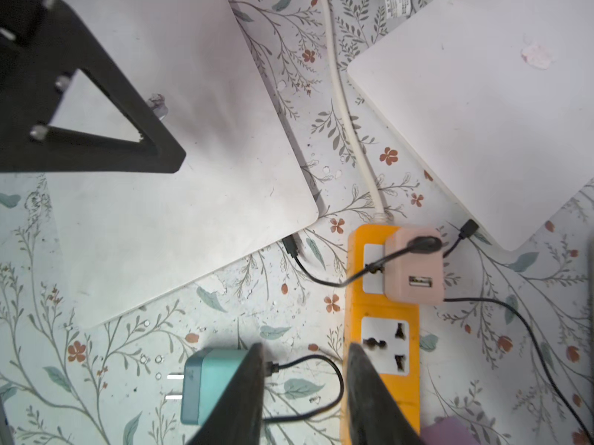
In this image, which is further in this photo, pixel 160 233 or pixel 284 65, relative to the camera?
pixel 284 65

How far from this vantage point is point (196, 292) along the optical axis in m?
0.22

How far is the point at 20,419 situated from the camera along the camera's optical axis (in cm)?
20.9

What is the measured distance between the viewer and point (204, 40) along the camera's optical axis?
24.8cm

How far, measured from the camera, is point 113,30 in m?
0.26

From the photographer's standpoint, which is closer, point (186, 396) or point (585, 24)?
point (186, 396)

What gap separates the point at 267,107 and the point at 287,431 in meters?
0.26

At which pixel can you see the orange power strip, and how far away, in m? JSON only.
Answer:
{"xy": [380, 308], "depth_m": 0.179}

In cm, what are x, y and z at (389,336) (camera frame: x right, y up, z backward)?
(6.6, -7.5, -17.6)

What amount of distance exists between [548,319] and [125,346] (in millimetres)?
351

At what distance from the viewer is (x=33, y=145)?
102 mm

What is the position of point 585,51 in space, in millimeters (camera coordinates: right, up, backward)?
(277, 153, -225)

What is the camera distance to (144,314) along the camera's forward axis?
0.22 m

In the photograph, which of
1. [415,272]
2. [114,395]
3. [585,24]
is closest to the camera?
[415,272]

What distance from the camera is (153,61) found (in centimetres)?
24.7

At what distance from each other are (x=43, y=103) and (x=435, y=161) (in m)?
0.25

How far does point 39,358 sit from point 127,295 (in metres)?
0.09

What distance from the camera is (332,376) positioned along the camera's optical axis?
0.20 meters
